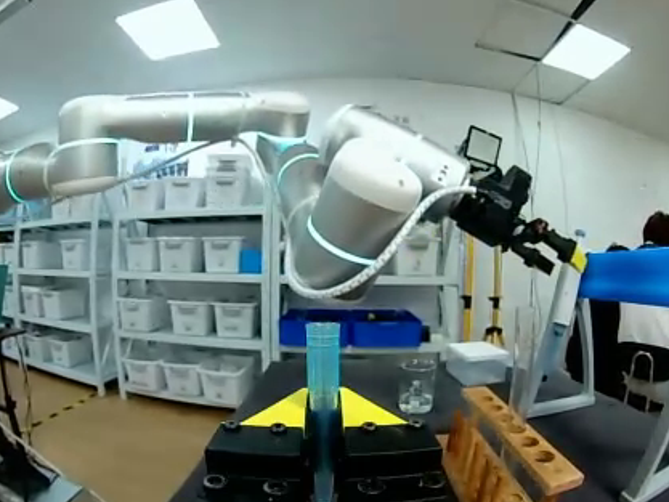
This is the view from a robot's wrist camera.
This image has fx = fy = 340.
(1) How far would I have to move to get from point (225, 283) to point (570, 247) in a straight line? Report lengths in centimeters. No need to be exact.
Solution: ~248 cm
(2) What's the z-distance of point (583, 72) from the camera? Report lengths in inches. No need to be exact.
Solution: About 77 in.
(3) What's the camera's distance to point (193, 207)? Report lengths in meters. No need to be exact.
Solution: The depth is 2.12 m.
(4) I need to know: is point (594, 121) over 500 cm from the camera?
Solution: no
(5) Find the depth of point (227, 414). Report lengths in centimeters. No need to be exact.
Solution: About 199 cm from the camera.
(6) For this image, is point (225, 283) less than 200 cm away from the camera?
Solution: no
